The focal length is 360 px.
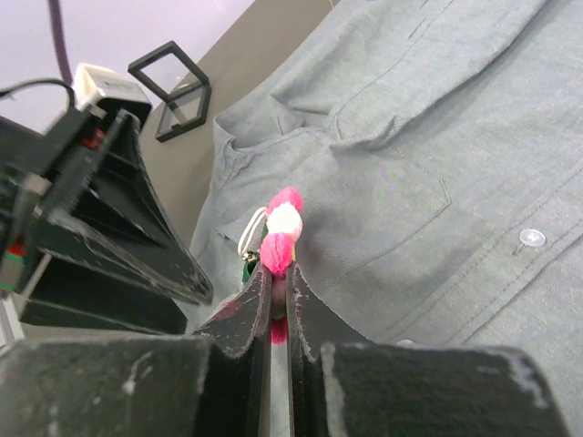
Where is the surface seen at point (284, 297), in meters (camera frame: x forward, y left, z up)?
(0.106, 0.002, -0.022)

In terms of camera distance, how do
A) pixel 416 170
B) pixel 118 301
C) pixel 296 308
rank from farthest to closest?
1. pixel 416 170
2. pixel 118 301
3. pixel 296 308

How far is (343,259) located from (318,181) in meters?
0.061

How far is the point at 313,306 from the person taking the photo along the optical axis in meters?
0.098

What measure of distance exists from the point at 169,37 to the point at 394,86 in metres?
0.399

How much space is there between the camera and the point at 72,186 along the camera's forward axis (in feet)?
0.522

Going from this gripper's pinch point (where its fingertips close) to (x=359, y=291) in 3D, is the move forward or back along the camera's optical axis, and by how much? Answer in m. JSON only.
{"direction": "forward", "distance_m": 0.067}

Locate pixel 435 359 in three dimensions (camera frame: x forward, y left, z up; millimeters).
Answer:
(33, -13, -13)

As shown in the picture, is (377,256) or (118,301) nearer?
(118,301)

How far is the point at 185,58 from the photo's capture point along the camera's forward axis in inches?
16.60

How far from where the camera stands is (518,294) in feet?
0.585

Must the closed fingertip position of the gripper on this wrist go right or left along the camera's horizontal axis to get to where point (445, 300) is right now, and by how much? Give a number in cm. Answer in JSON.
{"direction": "right", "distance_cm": 8.7}

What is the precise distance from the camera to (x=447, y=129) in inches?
9.85

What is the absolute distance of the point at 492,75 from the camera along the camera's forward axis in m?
0.261

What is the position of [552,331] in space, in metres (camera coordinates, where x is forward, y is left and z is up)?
(0.165, -0.122, -0.052)

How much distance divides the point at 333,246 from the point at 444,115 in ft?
0.413

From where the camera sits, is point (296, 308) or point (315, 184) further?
point (315, 184)

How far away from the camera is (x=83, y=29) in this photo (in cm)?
46.5

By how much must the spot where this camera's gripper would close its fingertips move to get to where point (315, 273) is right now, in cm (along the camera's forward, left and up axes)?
(8.7, -2.0, -1.4)

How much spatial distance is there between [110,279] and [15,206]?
0.220 ft

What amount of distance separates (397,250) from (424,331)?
0.051 metres

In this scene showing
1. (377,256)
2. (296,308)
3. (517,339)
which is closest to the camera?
(296,308)

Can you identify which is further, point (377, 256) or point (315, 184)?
point (315, 184)

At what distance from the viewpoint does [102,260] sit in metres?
0.161

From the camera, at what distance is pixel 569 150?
0.205 meters

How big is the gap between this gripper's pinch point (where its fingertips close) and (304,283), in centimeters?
3.1

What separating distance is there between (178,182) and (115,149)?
17.6cm
